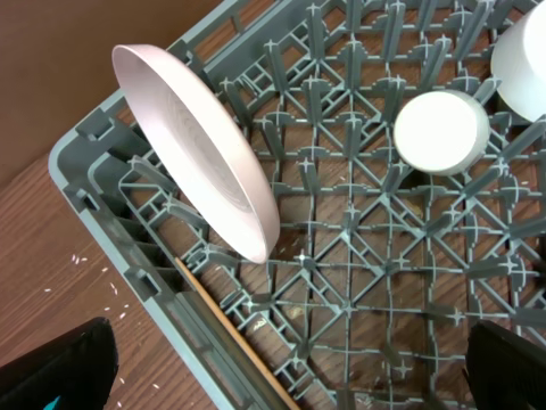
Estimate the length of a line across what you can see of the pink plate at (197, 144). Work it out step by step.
True size ~ 15.2 cm
Edge pixels: (132, 44), (270, 251)
Size in pixels = sqrt((270 - 132)**2 + (251 - 44)**2) = 249 px
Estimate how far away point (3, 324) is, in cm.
40.1
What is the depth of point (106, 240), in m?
0.295
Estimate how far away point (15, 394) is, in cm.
6.2
